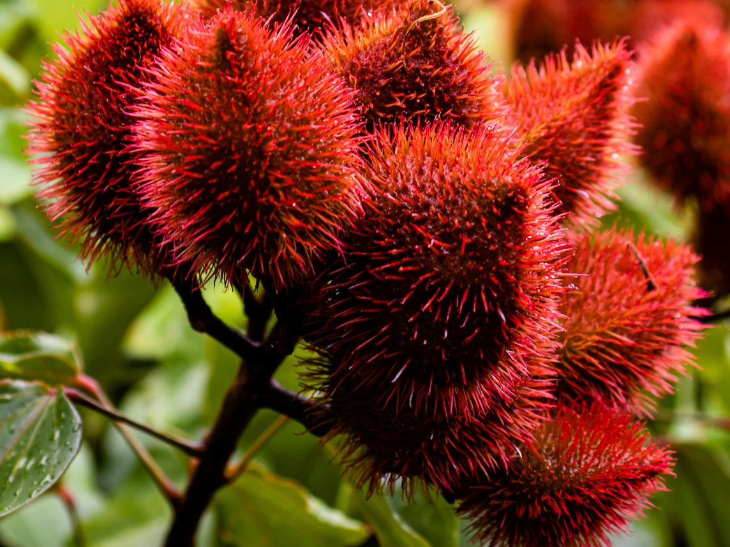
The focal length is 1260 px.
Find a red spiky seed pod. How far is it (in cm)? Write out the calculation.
Location: (444, 275)
Edge pixels: (415, 412), (478, 127)
Apparent size = √((478 - 415)² + (412 - 127)²) = 292 px
Actual size ≈ 4.5 cm
Distance from the camera = focal length × actual size / apparent size = 1260 × 4.5 / 292 = 19.4 cm
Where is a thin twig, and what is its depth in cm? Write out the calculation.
Location: (134, 423)
Edge pixels: (66, 392), (201, 452)
Apparent size = √((201 - 66)² + (452 - 392)²) = 148 px
Actual size ≈ 2.8 cm
Distance from the camera = focal length × actual size / apparent size = 1260 × 2.8 / 148 = 23.8 cm
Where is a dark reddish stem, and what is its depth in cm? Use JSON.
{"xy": [226, 441], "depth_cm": 23.4}
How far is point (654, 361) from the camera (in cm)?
22.3
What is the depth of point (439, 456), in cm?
20.1
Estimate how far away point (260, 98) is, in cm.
19.2
